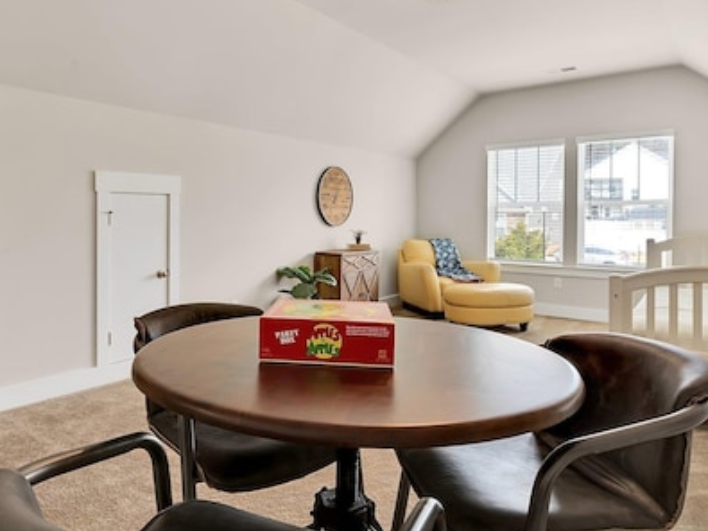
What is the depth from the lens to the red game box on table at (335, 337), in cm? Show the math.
Opposite edges: (258, 330), (395, 337)
Actual size across the line of sight: about 31.2 cm
Apparent size = sqrt((395 - 258)^2 + (337 - 330)^2) = 137 px
Focal length: about 560 px
Distance from the camera = focal length * actual size / apparent size = 560 * 31.2 / 137 = 127.5 cm
